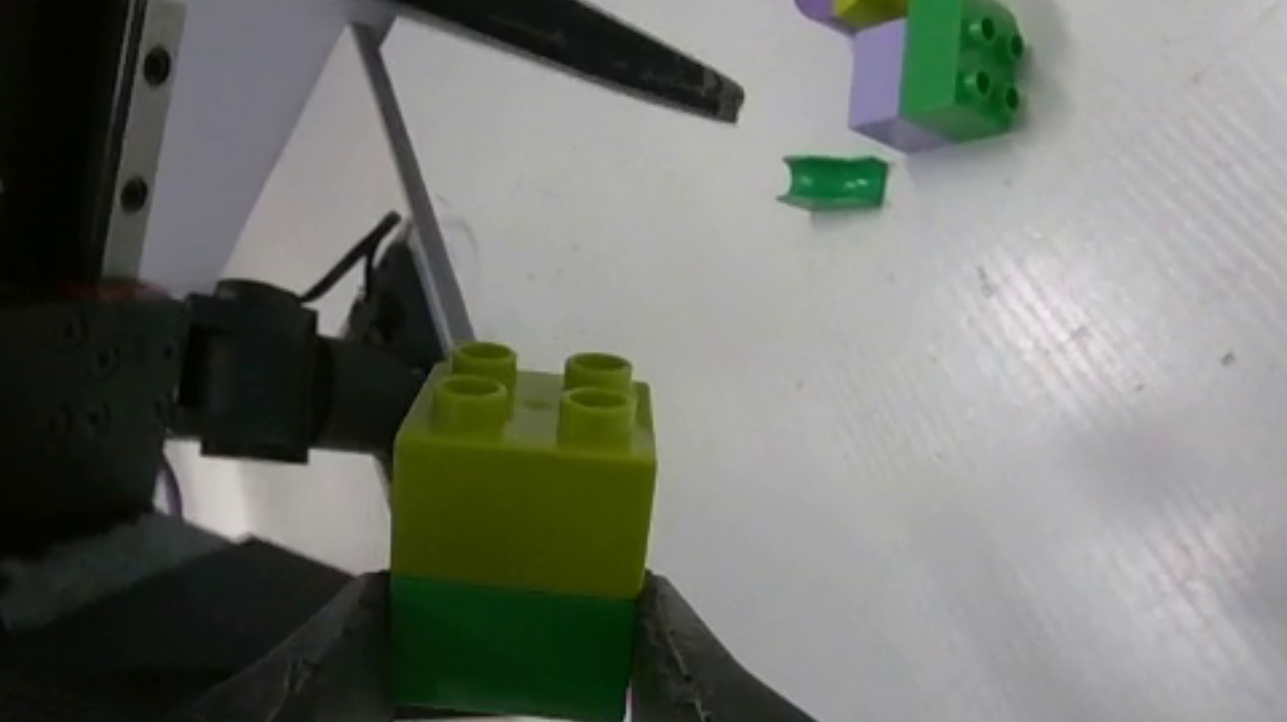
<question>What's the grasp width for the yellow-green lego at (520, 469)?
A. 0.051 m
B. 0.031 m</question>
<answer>B</answer>
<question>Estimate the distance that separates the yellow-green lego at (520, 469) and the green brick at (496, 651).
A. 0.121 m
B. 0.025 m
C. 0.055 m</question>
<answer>B</answer>
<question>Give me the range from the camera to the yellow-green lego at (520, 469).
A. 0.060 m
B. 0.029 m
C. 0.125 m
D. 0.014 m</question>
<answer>C</answer>
